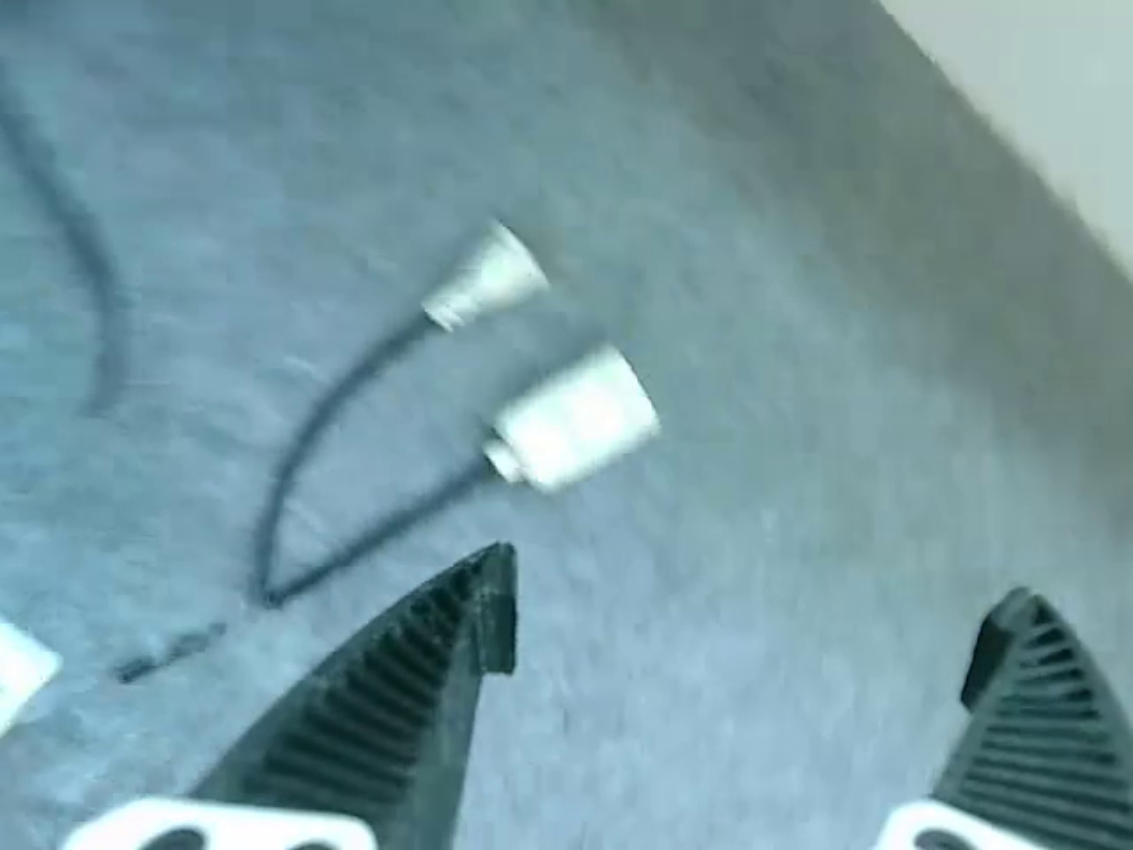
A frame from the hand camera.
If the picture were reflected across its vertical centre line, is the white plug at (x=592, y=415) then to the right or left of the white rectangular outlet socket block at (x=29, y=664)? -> left
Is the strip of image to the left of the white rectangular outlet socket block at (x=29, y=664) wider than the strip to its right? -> no
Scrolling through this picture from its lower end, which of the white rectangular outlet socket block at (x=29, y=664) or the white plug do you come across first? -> the white rectangular outlet socket block
